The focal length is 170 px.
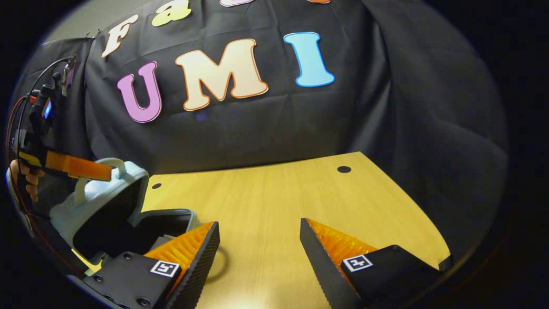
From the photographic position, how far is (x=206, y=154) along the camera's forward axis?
75.0cm

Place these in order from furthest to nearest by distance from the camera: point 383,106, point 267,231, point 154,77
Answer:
1. point 383,106
2. point 154,77
3. point 267,231

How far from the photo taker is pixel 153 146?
0.697 metres

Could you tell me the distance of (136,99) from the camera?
59.3 cm

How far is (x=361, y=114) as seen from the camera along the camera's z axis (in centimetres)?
75.4

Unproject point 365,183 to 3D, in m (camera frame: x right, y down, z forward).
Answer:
(0.339, 0.119, 0.553)

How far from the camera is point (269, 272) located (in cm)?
27.7

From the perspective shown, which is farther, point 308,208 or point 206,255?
point 308,208

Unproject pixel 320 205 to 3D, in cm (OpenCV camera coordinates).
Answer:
(14.4, 17.6, 48.1)

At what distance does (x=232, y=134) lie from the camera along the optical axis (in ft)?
2.408

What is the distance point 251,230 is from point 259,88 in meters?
0.611

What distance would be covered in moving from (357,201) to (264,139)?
1.604 ft

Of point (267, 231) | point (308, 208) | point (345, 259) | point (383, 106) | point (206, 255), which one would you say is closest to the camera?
point (345, 259)

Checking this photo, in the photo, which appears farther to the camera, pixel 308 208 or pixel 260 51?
pixel 260 51

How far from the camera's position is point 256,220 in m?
0.445

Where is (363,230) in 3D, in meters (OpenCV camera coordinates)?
(0.239, 0.222, 0.357)

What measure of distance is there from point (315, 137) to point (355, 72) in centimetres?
42.7

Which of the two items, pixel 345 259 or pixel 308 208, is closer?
pixel 345 259

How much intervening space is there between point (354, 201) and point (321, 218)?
13.2 centimetres

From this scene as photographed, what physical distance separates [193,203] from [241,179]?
22.6 centimetres

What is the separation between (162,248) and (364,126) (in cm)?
93.9

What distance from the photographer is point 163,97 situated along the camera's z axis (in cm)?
61.9

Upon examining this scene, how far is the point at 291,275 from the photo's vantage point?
26.4 centimetres
